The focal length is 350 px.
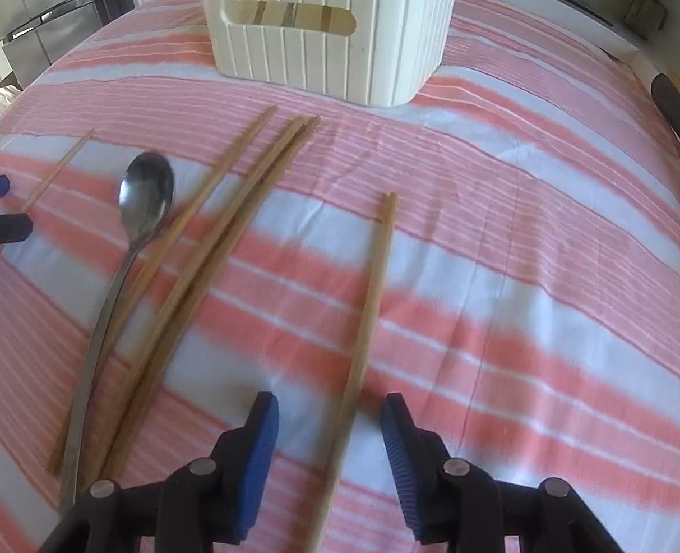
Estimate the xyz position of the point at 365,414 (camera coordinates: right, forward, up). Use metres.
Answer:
(0.010, 0.120, -0.051)

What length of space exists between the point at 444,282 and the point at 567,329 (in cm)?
6.7

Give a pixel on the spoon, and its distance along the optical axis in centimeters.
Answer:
(133,253), 14.6 centimeters

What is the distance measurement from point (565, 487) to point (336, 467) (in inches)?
3.13

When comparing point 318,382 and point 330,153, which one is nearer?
point 318,382

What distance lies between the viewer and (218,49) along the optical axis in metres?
0.204

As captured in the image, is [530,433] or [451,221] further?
[451,221]

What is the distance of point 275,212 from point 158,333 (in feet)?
0.254

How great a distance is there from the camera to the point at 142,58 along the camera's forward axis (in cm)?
25.5

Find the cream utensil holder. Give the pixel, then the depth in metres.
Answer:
(334, 18), 0.156 metres

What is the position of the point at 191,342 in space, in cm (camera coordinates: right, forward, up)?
(-6.1, 13.0, -2.6)

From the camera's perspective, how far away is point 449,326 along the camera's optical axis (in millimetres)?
138

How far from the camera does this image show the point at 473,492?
0.063m

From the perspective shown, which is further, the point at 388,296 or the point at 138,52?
the point at 138,52

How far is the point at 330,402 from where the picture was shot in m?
0.122

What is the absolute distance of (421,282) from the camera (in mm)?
147

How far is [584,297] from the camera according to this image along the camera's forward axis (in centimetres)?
14.5

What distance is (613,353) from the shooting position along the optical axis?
0.132 m

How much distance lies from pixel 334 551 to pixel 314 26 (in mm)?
257
